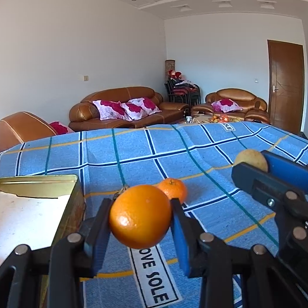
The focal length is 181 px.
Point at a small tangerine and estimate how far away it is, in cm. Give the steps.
Pixel: (172, 188)
Edges: (163, 179), (186, 199)
Apparent size = √((186 - 163)² + (199 - 179)²) = 30 px
True size ≈ 4.5 cm
Depth = focal length · true size / apparent size = 181 · 4.5 / 30 = 27.1 cm
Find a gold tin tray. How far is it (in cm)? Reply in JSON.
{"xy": [33, 180], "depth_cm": 26.5}
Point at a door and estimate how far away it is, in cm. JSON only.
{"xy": [286, 85], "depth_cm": 276.1}
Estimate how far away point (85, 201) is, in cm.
28.1
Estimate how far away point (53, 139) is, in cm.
40.0
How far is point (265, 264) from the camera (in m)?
0.052
